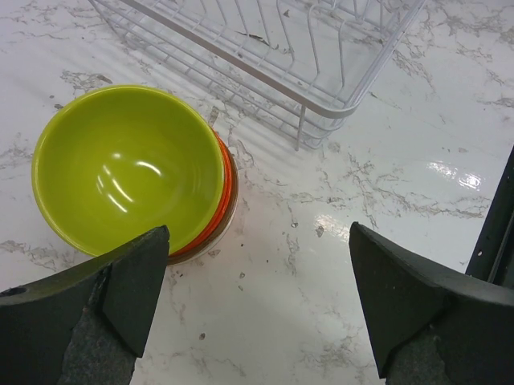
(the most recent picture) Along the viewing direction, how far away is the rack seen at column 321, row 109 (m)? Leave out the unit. 0.217
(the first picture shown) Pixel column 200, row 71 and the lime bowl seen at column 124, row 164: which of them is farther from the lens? pixel column 200, row 71
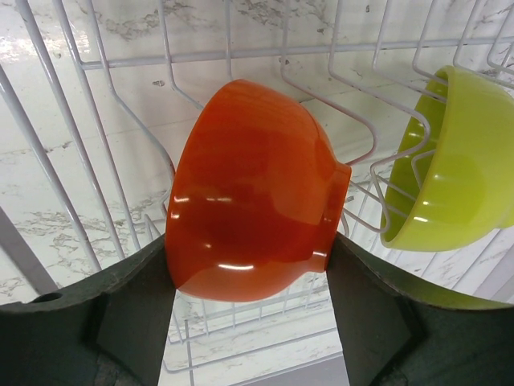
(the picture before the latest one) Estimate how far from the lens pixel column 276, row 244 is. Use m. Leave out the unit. 0.304
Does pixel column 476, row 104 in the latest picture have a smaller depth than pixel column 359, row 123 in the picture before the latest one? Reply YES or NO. YES.
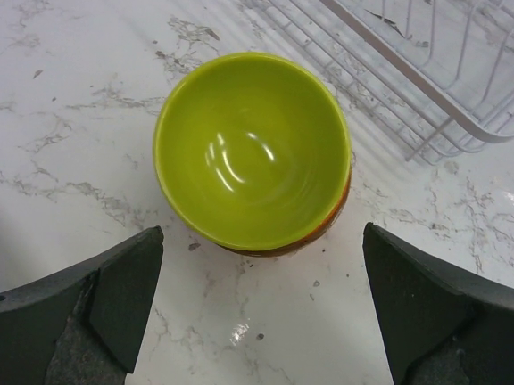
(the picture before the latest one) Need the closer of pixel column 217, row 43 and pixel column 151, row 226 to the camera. pixel column 217, row 43
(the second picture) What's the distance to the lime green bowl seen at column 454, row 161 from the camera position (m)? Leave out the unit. 0.146
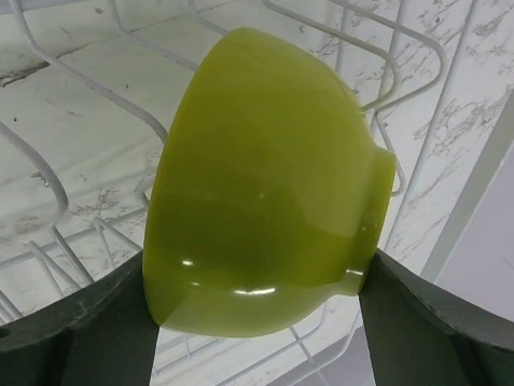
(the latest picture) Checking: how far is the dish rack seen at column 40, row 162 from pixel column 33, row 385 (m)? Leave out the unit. 0.157
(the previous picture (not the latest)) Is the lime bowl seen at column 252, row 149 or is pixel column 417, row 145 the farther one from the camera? pixel column 417, row 145
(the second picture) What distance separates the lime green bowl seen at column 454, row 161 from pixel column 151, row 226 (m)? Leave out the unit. 0.213
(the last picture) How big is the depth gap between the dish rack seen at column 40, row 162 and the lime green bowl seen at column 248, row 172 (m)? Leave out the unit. 0.092
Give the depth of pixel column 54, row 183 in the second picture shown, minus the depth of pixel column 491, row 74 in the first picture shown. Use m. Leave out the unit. -0.157
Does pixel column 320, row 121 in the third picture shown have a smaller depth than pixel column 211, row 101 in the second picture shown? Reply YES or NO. NO.
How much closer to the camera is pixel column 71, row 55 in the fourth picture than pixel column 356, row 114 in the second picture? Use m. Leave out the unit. 0.057
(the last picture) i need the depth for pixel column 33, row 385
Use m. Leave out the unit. 0.063
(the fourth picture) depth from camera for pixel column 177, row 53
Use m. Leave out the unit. 0.198
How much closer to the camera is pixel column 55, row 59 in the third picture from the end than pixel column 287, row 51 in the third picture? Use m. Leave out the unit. 0.193
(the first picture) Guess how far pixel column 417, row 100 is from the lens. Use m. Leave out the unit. 0.353
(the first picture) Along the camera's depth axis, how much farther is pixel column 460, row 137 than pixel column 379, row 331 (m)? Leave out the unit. 0.228
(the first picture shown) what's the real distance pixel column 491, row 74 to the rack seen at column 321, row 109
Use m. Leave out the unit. 0.284
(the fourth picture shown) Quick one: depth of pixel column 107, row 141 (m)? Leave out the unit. 0.210
